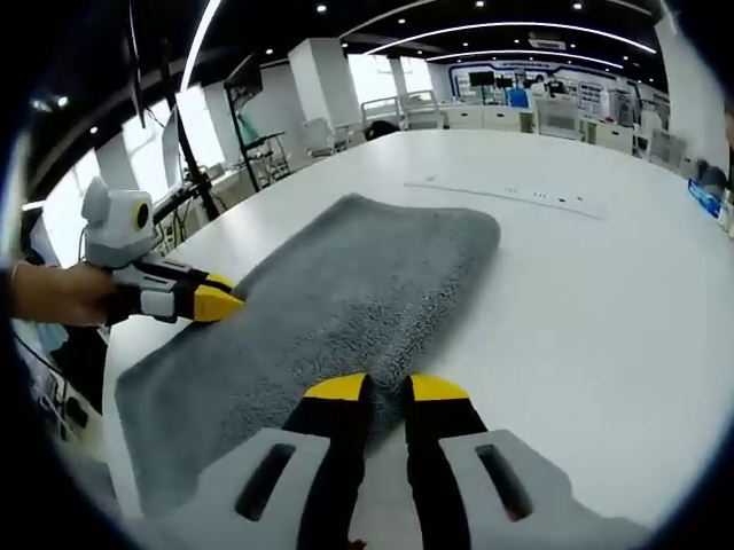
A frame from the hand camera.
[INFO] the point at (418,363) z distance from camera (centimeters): 12.2
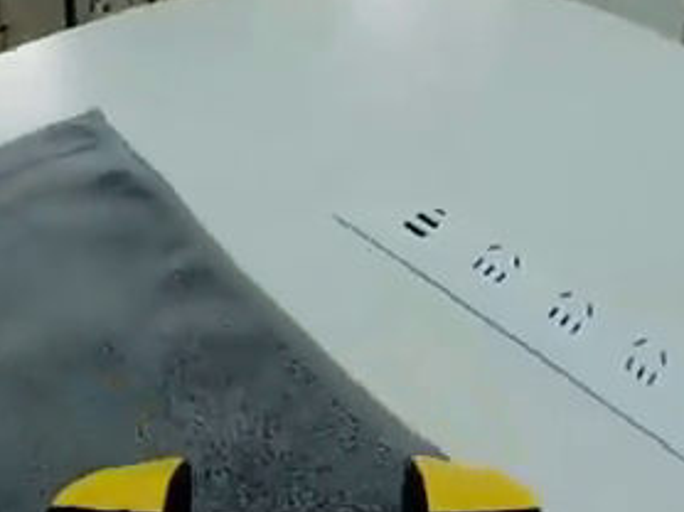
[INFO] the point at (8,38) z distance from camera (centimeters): 239.1
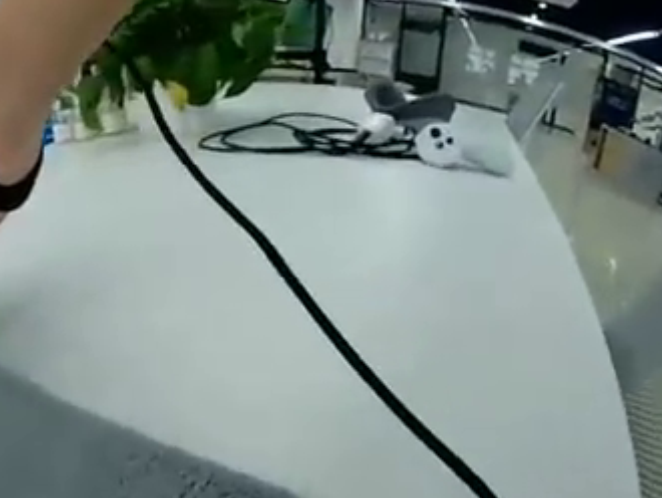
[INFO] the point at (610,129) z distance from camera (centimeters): 473.4
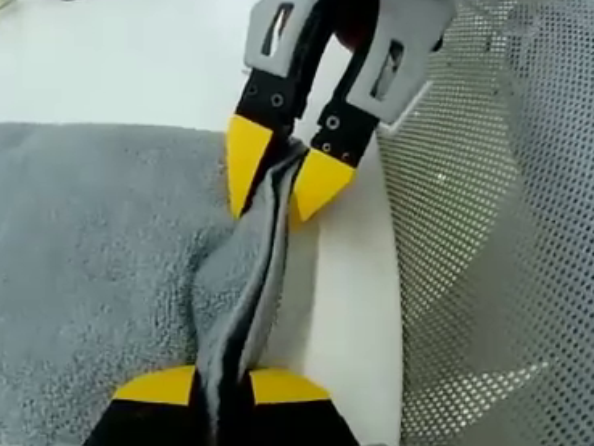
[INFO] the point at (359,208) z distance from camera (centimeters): 18.3
